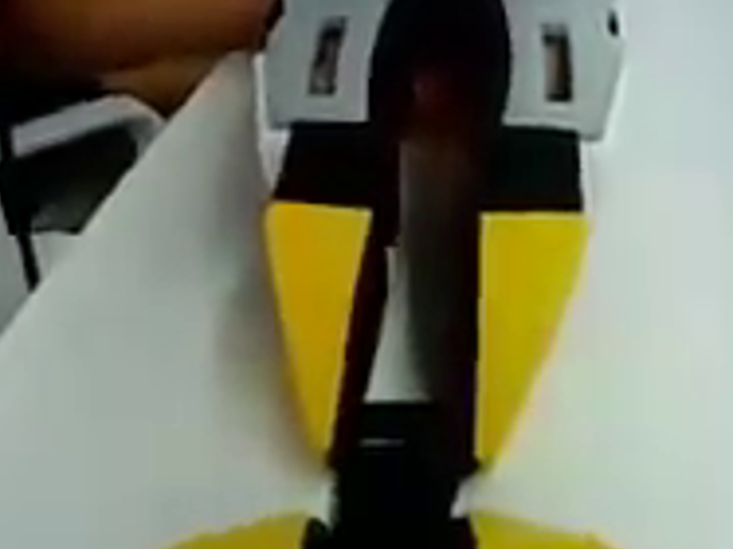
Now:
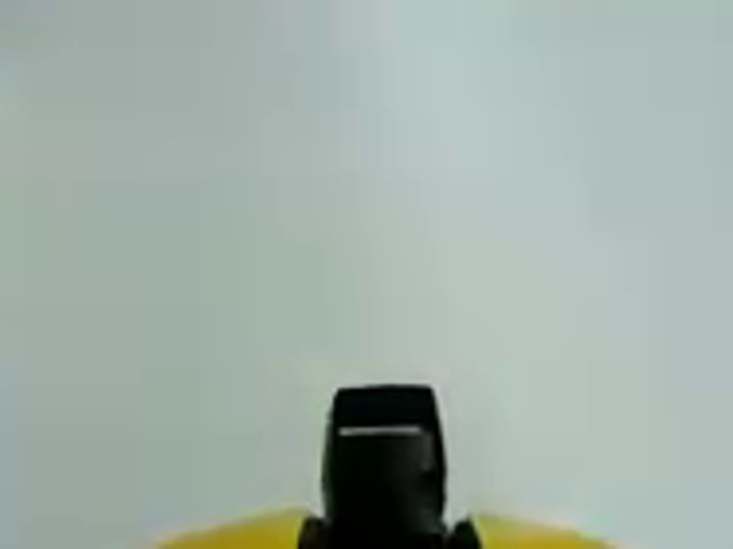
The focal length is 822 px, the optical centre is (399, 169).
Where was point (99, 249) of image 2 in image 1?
out of view
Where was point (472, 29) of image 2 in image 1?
out of view
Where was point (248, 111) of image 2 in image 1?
out of view
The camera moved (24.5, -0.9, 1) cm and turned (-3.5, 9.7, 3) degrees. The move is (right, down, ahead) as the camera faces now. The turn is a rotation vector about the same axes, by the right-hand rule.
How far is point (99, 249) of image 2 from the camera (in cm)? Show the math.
In image 1: out of view, so can't triangulate
Depth by eye ~ 20.0 cm
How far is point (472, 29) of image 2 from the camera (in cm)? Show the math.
In image 1: out of view, so can't triangulate
Depth by eye ~ 32.3 cm
